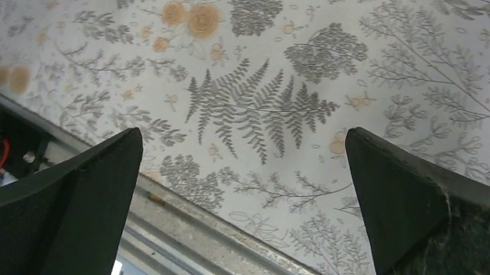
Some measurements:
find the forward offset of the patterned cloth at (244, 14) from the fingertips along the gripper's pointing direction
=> 218 mm more.
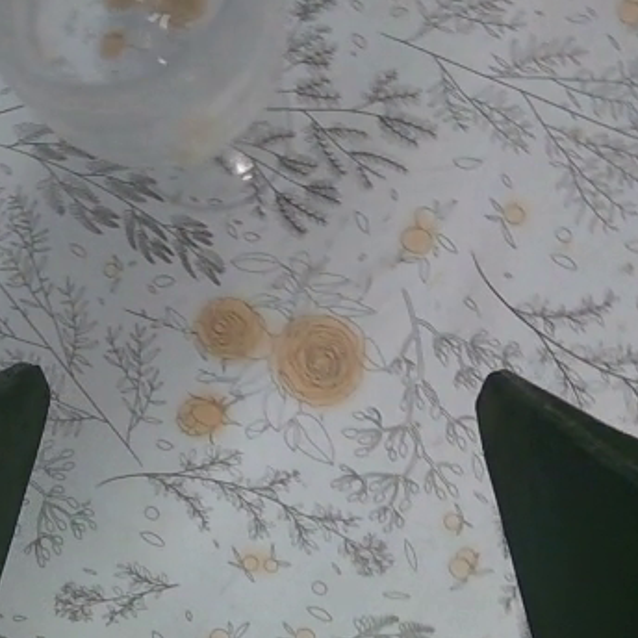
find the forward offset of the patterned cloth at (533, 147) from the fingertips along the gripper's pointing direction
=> 160 mm more.
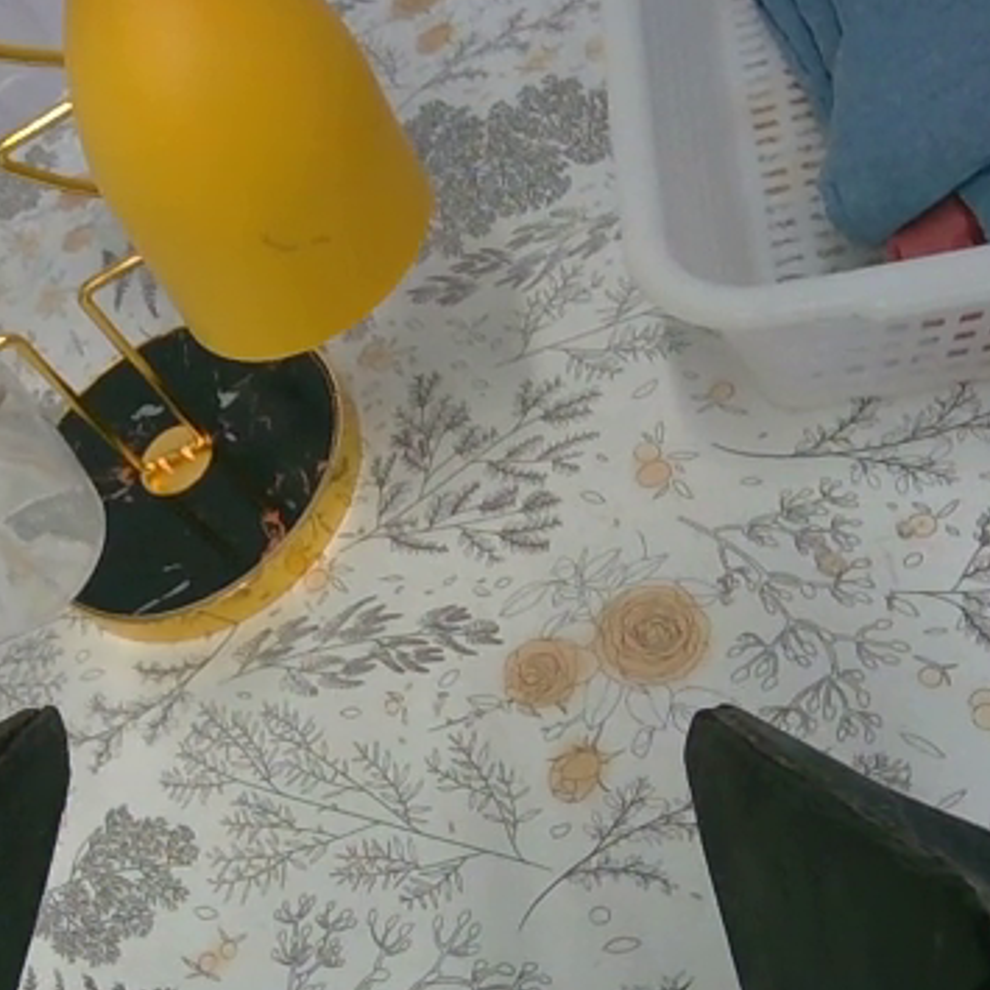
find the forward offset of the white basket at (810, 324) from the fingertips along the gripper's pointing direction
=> 167 mm more.
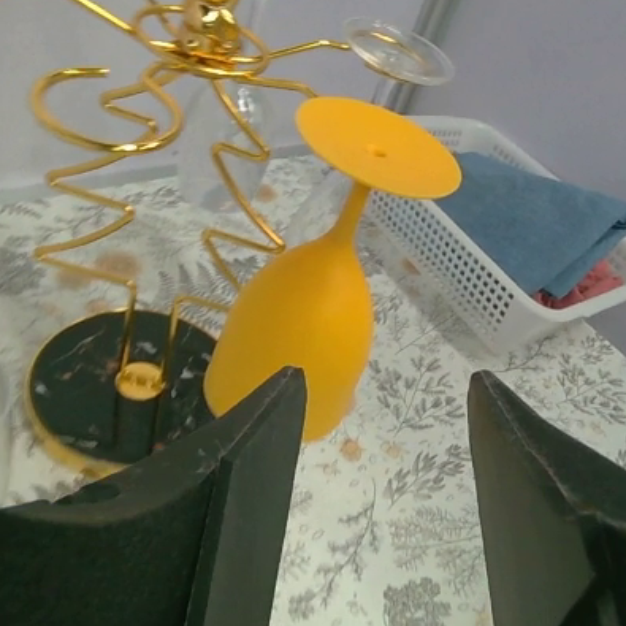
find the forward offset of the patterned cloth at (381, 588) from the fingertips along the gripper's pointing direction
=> 45 mm more.
